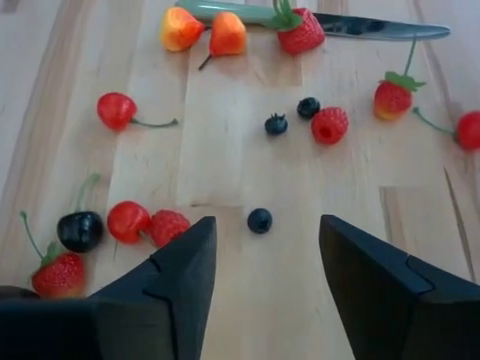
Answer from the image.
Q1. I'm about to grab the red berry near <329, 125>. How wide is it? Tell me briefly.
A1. Somewhere near 2.2 cm.

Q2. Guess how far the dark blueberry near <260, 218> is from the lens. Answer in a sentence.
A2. It's about 19.3 cm away.

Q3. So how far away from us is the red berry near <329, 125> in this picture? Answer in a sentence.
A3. The red berry near <329, 125> sits about 20.6 cm away.

